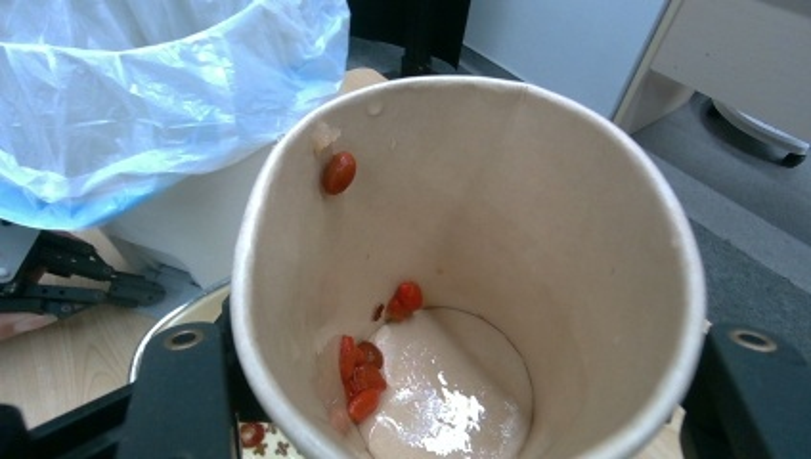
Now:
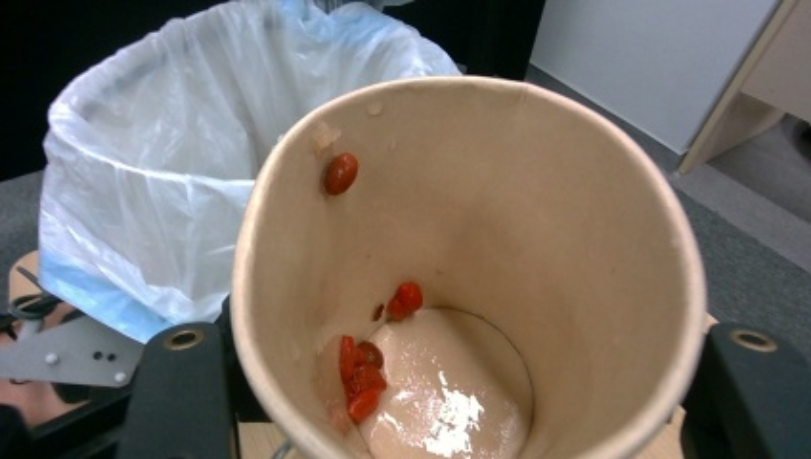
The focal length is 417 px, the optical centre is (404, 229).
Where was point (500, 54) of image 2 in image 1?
[435, 36]
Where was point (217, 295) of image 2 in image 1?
[91, 171]
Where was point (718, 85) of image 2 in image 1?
[631, 62]
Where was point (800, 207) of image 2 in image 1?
[705, 175]
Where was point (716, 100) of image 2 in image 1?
[631, 77]
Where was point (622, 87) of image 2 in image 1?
[550, 67]
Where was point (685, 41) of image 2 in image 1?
[602, 22]
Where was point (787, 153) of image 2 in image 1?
[695, 129]
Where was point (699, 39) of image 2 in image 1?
[613, 20]
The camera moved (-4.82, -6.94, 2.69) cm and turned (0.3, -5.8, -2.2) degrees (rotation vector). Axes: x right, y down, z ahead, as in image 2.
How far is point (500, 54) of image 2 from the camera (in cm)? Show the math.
Match in image 1: (435, 36)
Lens distortion: small
Without the rotation = (435, 36) rotated by (-0.3, 5.8, 2.2) degrees = (485, 38)
Parallax in y = 38 − 54 = -16 px
Pixels from centre = 38 − 229 = -191 px
Depth = (focal length × move down − pixels from centre × move ahead) ÷ parallax = (417 × (-6.94) − (-191) × 2.69) ÷ (-16) = (-2893.98 − (-513.79)) ÷ (-16) = -2380.19 ÷ (-16) = 148.8 cm
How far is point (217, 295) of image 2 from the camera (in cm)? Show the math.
Match in image 1: (91, 171)
Lens distortion: small
Without the rotation = (91, 171) rotated by (-0.3, 5.8, 2.2) degrees = (155, 167)
Parallax in y = 167 − 295 = -128 px
Pixels from centre = 167 − 229 = -62 px
Depth = (focal length × move down − pixels from centre × move ahead) ÷ parallax = (417 × (-6.94) − (-62) × 2.69) ÷ (-128) = (-2893.98 − (-166.78)) ÷ (-128) = -2727.2 ÷ (-128) = 21.3 cm
